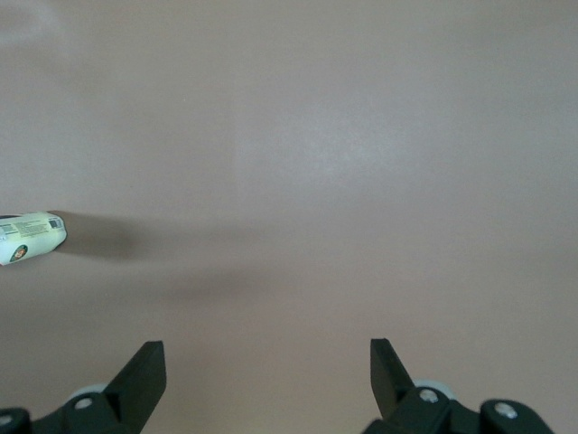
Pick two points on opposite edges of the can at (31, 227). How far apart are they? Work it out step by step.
Real size: about 6.9 cm
Opposite edges: (30, 213), (34, 255)
Size in the image = sqrt((34 - 30)^2 + (255 - 213)^2) = 42 px
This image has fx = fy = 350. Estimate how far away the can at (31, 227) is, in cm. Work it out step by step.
Depth = focal length * real size / size in the image = 350 * 6.9 / 42 = 57.5 cm
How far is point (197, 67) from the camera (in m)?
0.599
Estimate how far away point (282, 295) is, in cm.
65.0
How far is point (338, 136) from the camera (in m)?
0.621
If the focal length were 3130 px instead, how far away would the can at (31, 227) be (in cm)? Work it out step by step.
Depth = focal length * real size / size in the image = 3130 * 6.9 / 42 = 514.2 cm
